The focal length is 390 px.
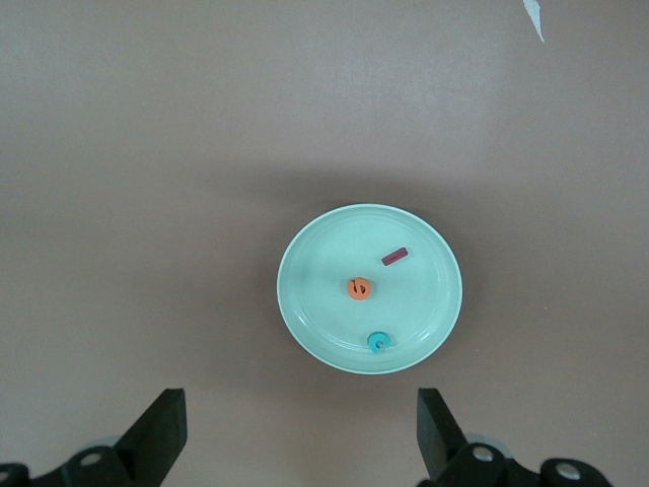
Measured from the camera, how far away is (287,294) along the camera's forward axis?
1.444ft

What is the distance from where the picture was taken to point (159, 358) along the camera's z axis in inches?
20.02

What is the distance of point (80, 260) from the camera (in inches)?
18.85

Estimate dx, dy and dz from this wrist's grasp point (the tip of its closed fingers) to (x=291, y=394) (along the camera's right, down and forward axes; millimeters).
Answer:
(-36, 124, 336)

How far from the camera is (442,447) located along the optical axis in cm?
11.6

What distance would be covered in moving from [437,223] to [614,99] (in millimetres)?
195

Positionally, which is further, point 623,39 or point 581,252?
point 581,252

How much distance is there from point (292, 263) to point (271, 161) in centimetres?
11.1

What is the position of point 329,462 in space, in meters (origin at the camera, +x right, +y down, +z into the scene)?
(0.002, 0.289, 0.526)

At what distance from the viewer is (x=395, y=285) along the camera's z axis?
43.6cm

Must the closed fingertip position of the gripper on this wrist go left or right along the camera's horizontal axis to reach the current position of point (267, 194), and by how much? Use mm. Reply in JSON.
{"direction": "left", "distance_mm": 55}

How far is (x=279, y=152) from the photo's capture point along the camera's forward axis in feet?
1.356

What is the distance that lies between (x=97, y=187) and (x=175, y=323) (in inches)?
7.26

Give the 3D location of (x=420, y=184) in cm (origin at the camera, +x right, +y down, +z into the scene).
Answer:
(9.6, -6.6, 40.6)

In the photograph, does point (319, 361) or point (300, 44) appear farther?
point (319, 361)

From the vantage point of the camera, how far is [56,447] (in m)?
0.580

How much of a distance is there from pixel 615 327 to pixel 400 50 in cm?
37.2

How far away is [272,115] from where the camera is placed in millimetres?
403

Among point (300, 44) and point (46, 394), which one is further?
point (46, 394)

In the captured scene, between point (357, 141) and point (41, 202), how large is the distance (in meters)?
0.379

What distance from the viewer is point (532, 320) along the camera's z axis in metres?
0.434

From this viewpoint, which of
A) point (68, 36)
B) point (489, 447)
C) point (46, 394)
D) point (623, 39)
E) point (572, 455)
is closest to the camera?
point (489, 447)

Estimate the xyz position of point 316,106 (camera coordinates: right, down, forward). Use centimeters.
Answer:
(-1.1, -14.3, 39.5)

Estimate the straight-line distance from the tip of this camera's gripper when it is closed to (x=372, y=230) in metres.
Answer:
0.275

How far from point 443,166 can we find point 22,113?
462 millimetres

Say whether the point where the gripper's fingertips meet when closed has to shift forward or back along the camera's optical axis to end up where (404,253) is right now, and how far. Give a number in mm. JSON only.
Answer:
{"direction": "forward", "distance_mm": 255}

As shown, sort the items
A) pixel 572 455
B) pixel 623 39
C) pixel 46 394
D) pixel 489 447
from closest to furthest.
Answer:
pixel 489 447
pixel 623 39
pixel 572 455
pixel 46 394
